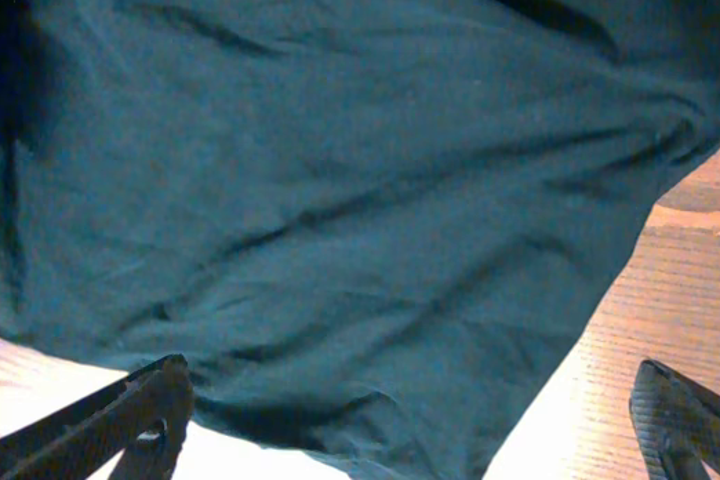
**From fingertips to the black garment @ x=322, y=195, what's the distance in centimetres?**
15.0 cm

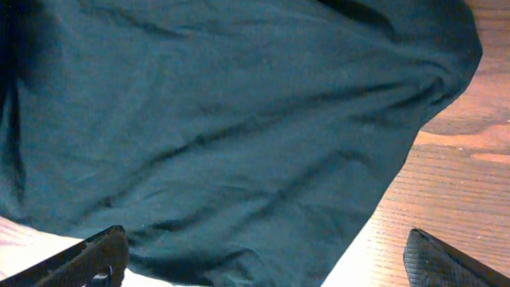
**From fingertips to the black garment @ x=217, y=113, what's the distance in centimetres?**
14.8 cm

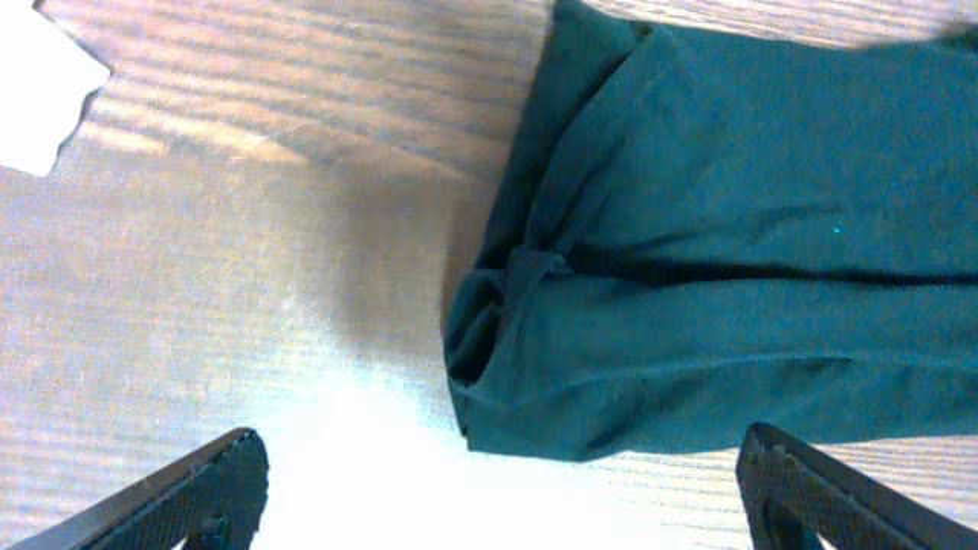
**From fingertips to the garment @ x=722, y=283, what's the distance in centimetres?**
17.7 cm

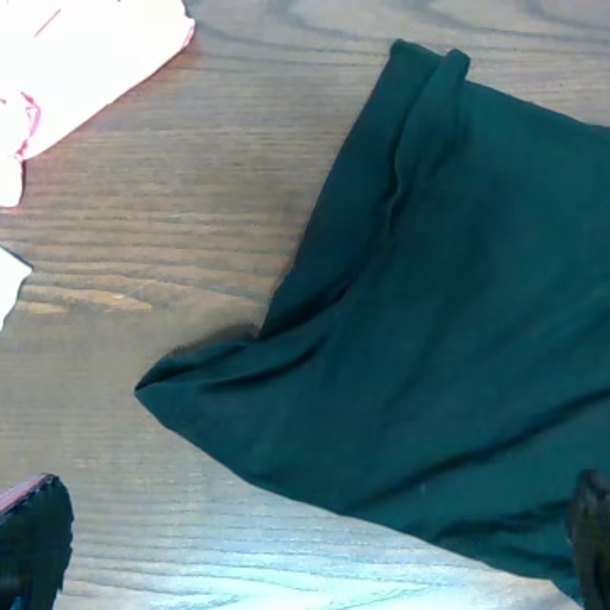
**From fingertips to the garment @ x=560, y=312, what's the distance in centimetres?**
32.2 cm

